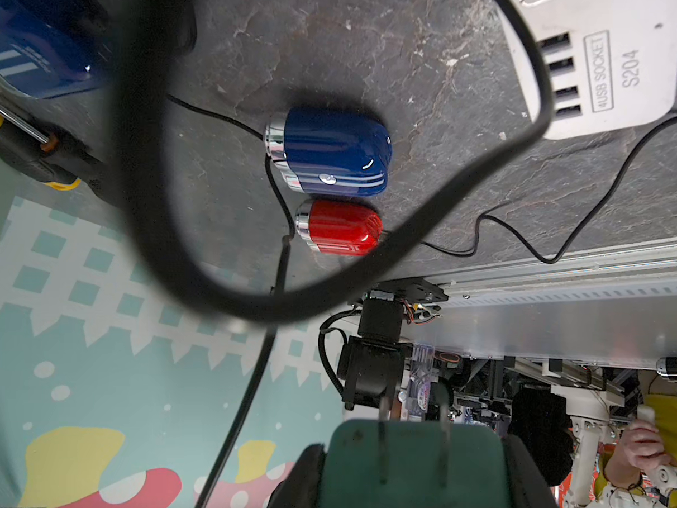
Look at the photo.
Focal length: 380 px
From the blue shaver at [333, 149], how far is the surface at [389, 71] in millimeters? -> 49 mm
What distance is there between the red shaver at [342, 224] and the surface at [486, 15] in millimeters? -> 192 mm
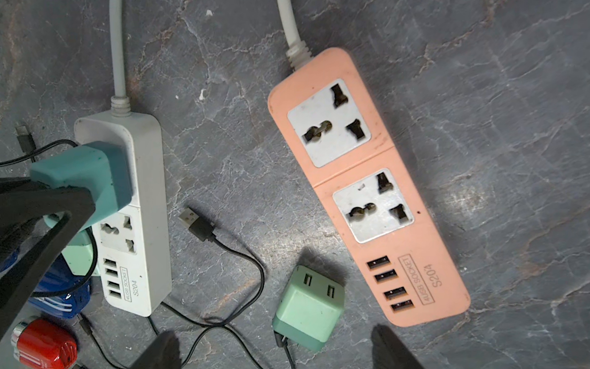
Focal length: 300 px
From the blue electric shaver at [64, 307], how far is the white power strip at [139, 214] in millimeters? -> 156 mm
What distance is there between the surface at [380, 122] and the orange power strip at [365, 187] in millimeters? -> 34 mm
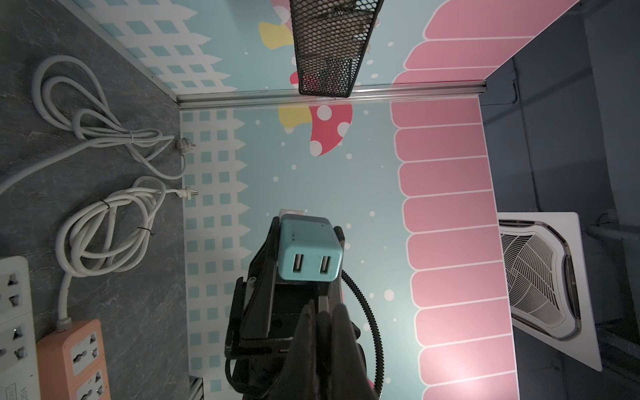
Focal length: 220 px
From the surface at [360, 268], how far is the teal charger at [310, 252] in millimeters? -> 558 mm
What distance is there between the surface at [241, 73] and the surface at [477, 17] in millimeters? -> 556 mm
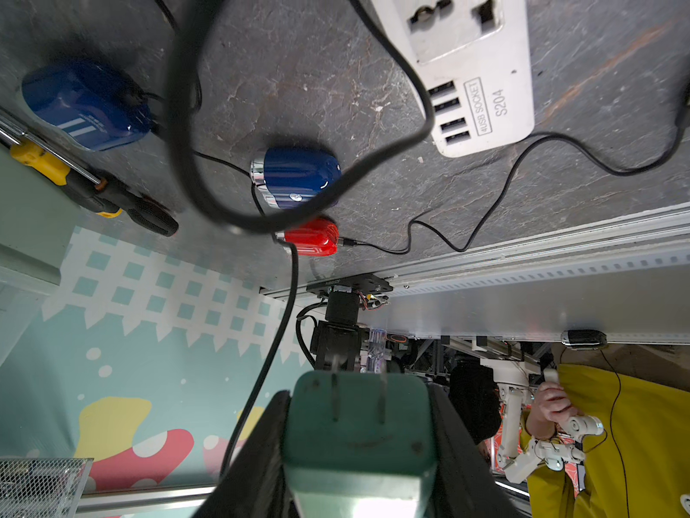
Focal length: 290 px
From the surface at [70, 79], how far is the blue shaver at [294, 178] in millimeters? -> 147 mm
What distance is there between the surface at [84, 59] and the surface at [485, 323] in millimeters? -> 758 mm
